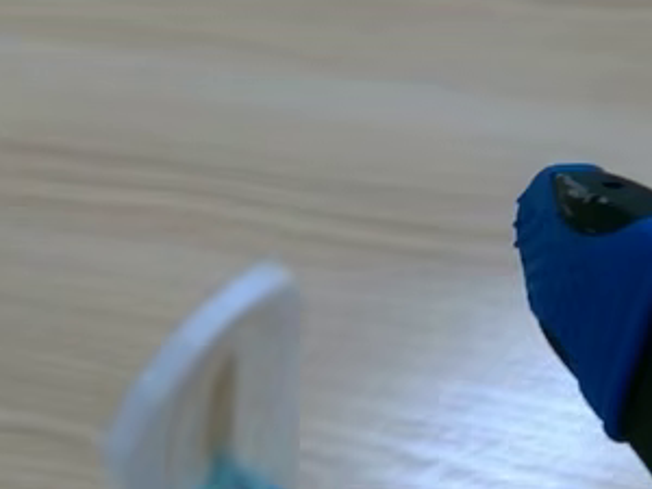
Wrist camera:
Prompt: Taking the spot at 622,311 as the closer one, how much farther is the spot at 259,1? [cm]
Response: Estimated 27.5 centimeters.

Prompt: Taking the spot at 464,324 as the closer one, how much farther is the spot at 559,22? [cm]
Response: Estimated 7.4 centimeters.

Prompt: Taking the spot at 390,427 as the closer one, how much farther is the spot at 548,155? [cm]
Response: Estimated 5.6 centimeters.

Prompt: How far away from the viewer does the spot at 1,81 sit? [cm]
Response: Roughly 34.8 centimeters from the viewpoint.

